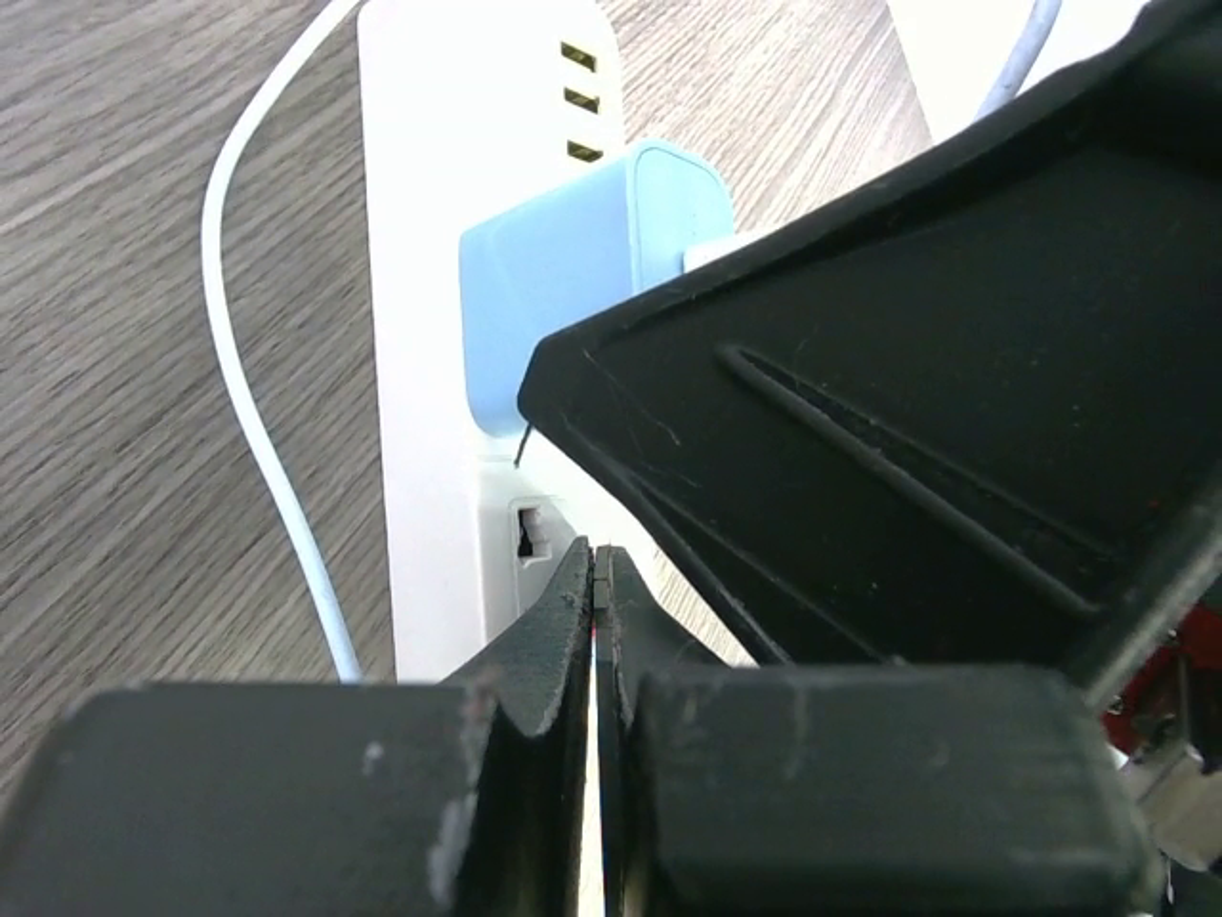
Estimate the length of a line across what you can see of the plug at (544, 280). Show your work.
Actual span ≈ 5.2 cm
Opposite edges: (465, 355), (682, 151)
Apparent span = √((682 - 465)² + (355 - 151)²) = 298 px
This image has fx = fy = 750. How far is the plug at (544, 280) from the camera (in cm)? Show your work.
Distance = focal length × actual span / apparent span = 750 × 5.2 / 298 = 13.1 cm
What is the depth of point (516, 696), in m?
0.07
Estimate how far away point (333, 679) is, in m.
0.14
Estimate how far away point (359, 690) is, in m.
0.03
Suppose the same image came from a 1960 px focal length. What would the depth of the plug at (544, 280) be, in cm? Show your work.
Distance = focal length × actual span / apparent span = 1960 × 5.2 / 298 = 34.2 cm
